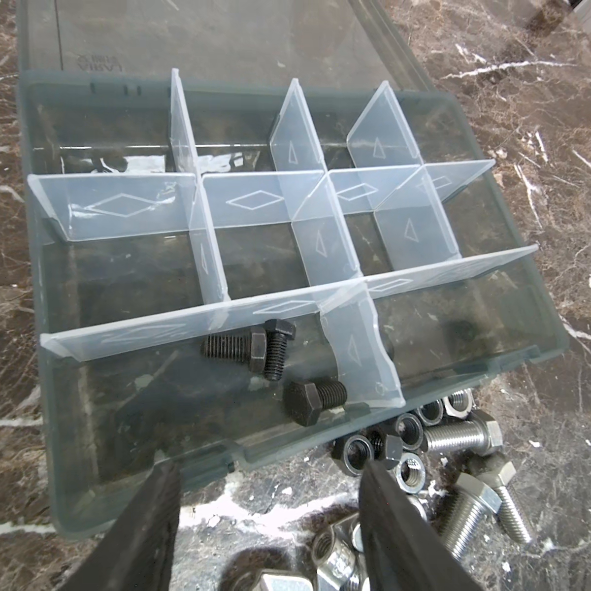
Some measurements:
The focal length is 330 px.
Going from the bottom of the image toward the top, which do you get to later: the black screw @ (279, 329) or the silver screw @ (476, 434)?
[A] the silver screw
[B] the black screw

B

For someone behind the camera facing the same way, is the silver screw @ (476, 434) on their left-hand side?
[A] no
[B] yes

A

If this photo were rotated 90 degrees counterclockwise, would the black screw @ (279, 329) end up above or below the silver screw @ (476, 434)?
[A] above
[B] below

B

